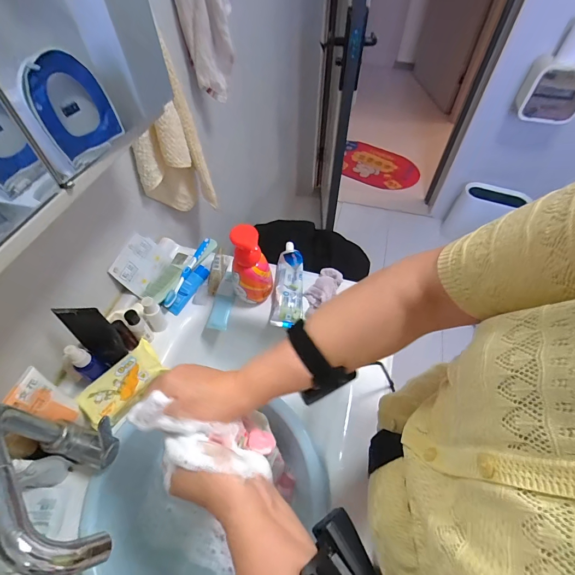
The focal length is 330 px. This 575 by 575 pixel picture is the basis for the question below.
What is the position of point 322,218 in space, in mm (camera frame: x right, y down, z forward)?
(235, -469, 2205)

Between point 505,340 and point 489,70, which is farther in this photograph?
point 489,70

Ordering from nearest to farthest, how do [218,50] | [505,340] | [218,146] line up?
[505,340], [218,50], [218,146]

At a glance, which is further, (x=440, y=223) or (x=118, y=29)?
(x=440, y=223)

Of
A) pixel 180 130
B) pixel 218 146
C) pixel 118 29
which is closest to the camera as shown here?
pixel 180 130

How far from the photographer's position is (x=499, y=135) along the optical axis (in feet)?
4.657

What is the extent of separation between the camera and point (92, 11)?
1.353 meters

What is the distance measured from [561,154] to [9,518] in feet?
6.321

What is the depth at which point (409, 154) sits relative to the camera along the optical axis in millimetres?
2280

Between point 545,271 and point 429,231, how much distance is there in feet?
5.655

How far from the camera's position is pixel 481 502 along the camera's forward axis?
0.202 meters

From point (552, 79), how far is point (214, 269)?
1.362 m

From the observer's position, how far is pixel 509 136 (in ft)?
4.612

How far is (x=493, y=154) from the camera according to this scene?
4.839 ft

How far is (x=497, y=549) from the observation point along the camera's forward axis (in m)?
0.180

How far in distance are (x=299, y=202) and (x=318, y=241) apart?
40.22 inches

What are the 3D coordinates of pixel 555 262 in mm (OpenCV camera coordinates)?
(166, -15, 201)

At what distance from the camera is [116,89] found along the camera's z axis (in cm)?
152.2

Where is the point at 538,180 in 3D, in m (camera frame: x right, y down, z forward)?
(1.154, -0.494, 1.497)

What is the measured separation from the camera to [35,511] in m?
0.420

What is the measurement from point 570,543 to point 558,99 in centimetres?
156.9

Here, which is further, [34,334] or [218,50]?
[218,50]

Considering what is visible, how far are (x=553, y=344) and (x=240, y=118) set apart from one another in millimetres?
1751
